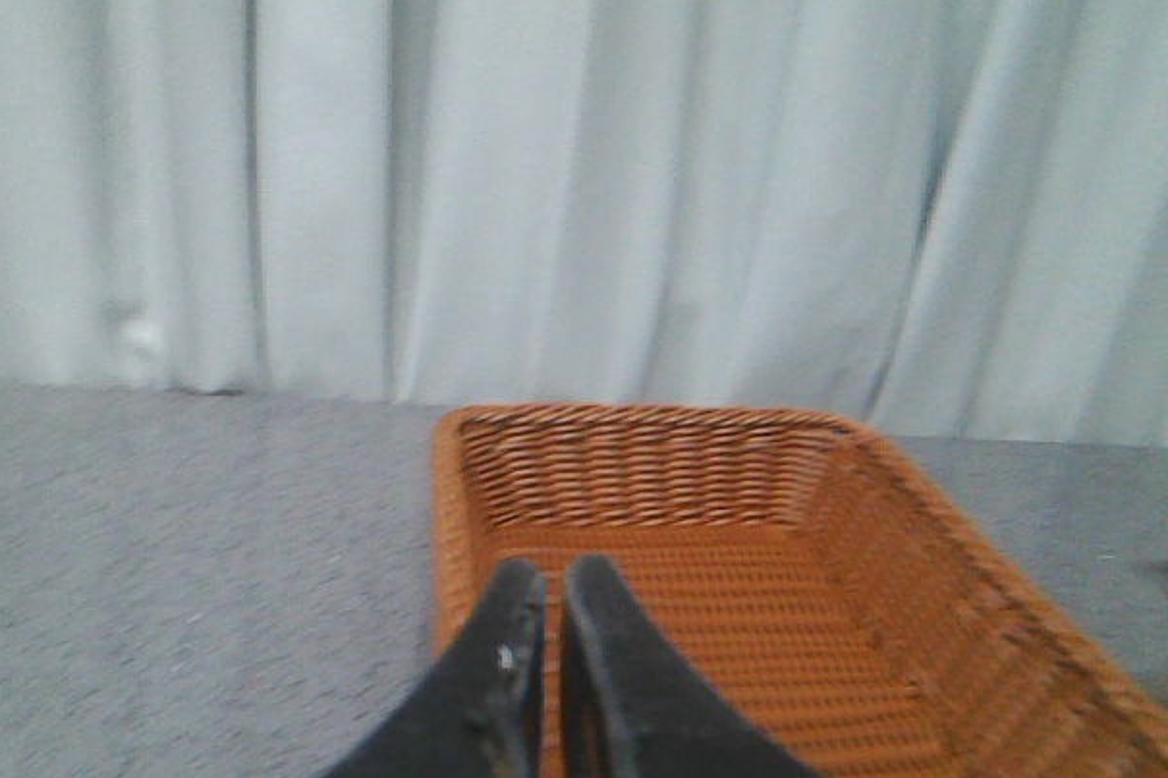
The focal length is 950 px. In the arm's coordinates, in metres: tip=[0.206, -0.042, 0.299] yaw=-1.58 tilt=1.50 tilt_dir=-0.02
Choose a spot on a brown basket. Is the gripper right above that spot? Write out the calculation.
Brown basket: at (744, 558)
Spot straight below the gripper: below the picture
Gap right in the picture: about 0.130 m
Gap up in the picture: about 0.318 m
Picture right, in the arm's axes = (cos(yaw), sin(yaw)) = (cos(-1.58), sin(-1.58)) = (-0.009, -1.000)
Picture up, in the arm's axes = (-sin(yaw), cos(yaw)) = (1.000, -0.009)
Move = gap right * picture right + gap up * picture up = 0.130 * (-0.009, -1.000) + 0.318 * (1.000, -0.009) = (0.317, -0.133) m
New position = tip + move = (0.206, -0.042) + (0.317, -0.133) = (0.523, -0.175) m
Distance to move = sqrt(0.317^2 + (-0.133)^2) = 0.344 m
Lined up (within 0.02 m)? 0.344 >= 0.02, so no
